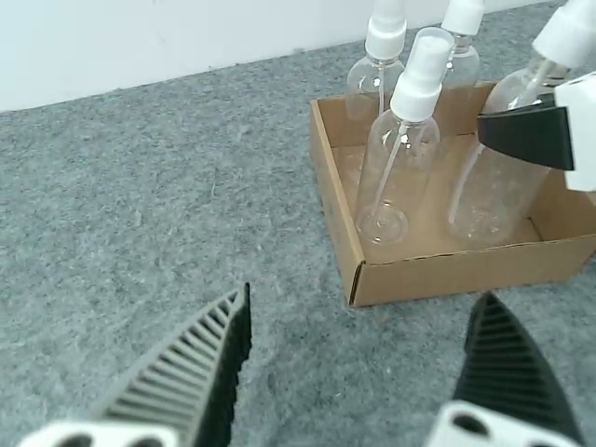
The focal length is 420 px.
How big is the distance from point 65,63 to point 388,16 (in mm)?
379

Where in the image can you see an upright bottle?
(399, 158)

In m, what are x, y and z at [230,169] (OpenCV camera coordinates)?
(-0.063, -0.055, 0.395)

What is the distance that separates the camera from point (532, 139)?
6.64 inches

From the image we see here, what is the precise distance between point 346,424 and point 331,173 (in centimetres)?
16.3

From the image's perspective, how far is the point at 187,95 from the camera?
465 mm

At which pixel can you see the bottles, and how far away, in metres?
(396, 178), 0.280 metres

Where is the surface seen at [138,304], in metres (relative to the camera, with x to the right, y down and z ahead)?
(-0.118, 0.057, 0.312)

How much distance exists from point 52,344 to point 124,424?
25.6cm

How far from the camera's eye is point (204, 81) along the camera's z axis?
18.78 inches

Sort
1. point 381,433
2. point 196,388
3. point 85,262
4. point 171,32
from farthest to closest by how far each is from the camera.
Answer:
point 171,32 → point 85,262 → point 381,433 → point 196,388

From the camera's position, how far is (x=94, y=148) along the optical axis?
1.380 ft

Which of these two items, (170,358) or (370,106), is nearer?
(170,358)

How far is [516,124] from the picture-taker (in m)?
0.175

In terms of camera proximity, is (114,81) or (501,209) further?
(114,81)

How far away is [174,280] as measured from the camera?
32.2 cm

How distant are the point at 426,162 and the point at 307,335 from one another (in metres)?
0.139

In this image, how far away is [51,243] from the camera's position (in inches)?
13.81

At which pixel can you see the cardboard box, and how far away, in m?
[447,274], 0.276 m

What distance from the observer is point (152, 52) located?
0.482m

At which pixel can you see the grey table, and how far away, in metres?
[141,186], 0.386 metres
